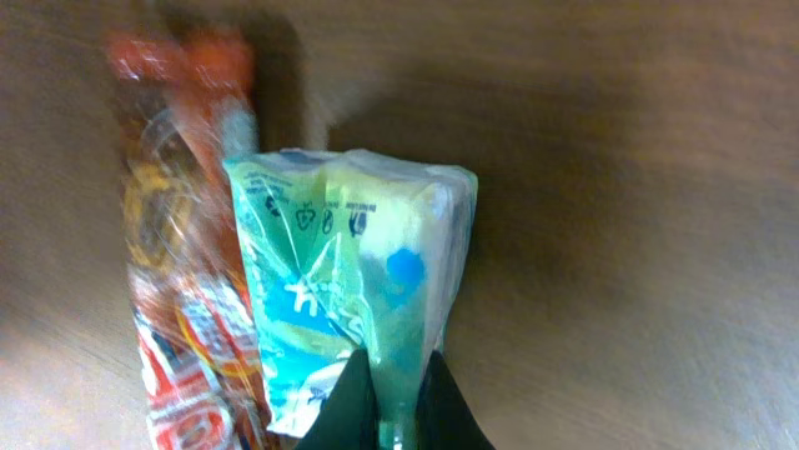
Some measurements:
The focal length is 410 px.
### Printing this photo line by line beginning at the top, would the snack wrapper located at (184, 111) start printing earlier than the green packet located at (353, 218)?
Yes

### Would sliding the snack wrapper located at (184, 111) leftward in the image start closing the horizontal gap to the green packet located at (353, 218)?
No

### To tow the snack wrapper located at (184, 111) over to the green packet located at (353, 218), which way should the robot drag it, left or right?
Right

